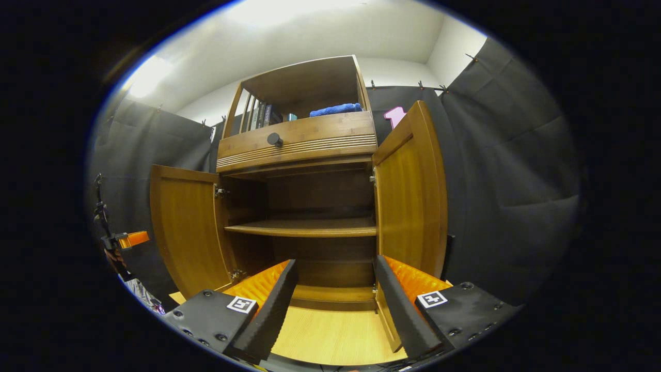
Estimate how far the shoe cabinet seen at (310,228) lies from pixel (312,251) in the physical scene. Use inches. No need to be exact.
Answer: 14 in
Estimate how far pixel (332,140) lies from pixel (433,285) in the physical scene. Use inches. No need to be exact.
Answer: 19 in
Estimate how far pixel (341,244) lies from pixel (367,276) in the physical scene. Use inches. No need to be exact.
Answer: 10 in
